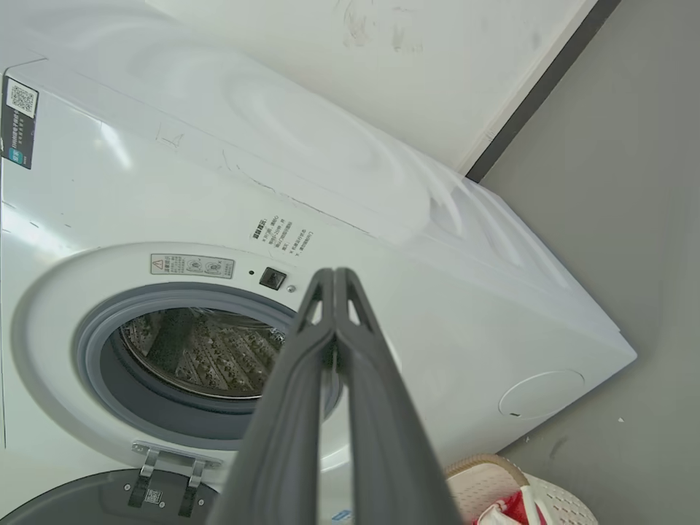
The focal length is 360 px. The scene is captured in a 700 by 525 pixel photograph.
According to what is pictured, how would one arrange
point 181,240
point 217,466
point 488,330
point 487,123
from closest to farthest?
point 181,240 < point 488,330 < point 217,466 < point 487,123

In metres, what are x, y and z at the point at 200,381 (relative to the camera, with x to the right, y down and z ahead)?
(-0.289, 0.230, 0.685)

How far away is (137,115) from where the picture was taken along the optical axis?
27.2cm

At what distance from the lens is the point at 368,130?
680mm

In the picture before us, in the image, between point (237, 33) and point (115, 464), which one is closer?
point (115, 464)

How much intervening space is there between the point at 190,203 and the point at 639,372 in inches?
22.88

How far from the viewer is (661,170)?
21.99 inches

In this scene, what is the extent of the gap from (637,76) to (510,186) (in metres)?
0.295

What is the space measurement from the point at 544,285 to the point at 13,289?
0.615 meters

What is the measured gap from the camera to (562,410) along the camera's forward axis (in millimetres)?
554

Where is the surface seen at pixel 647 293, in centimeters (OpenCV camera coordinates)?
(41.3, 4.3, 51.6)

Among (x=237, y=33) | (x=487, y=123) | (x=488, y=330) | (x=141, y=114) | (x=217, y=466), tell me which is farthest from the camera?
(x=487, y=123)

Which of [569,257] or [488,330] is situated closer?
[488,330]

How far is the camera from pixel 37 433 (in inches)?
19.27

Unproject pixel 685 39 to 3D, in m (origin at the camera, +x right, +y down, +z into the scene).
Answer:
(0.553, -0.367, 0.590)

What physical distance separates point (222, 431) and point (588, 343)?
0.537 metres

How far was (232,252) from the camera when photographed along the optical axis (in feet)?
1.150

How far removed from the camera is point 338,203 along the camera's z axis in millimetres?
347

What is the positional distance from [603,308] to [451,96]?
21.50 inches

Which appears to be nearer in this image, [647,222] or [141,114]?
[141,114]

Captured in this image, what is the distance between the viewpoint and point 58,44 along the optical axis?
29.3 centimetres

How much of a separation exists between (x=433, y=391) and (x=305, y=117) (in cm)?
42.2

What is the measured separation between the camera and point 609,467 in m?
0.472
